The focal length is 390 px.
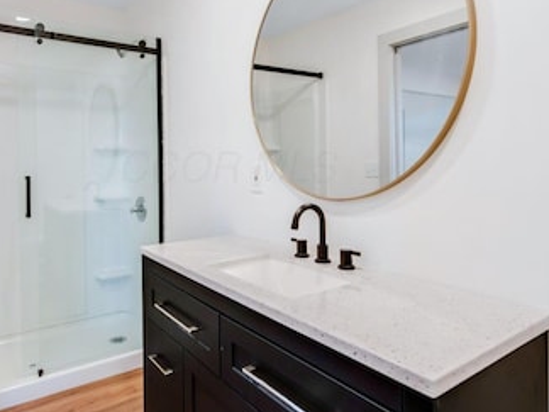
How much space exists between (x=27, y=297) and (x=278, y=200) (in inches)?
71.7

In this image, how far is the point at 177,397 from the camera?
4.75 feet

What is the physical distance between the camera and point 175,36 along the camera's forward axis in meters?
2.31

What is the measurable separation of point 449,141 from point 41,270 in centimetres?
240

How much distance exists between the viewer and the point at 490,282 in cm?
116

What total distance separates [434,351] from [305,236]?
88cm

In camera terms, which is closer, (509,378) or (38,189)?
(509,378)

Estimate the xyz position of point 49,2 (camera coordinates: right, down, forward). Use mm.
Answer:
(-1690, -1520, 2590)

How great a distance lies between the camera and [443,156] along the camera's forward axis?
1206 millimetres

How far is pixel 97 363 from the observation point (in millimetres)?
2341

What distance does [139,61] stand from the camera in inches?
96.8

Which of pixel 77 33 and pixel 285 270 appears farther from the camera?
pixel 77 33

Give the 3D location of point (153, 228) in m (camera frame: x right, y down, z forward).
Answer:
(-0.84, 0.14, 2.59)

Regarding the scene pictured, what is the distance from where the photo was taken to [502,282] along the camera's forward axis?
114 cm

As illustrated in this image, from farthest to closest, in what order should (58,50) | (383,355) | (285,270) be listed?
(58,50) > (285,270) > (383,355)

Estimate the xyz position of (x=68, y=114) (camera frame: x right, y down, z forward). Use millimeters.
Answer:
(-1439, -637, 2494)

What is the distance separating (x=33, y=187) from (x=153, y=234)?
0.83 metres

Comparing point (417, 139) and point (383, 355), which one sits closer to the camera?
point (383, 355)

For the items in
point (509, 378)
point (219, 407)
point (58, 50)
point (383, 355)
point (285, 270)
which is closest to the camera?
point (383, 355)

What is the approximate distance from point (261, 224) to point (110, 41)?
5.22 feet

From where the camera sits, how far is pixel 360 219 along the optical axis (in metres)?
1.44

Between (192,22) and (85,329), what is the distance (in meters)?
2.06

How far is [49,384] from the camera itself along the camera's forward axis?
2.16 m
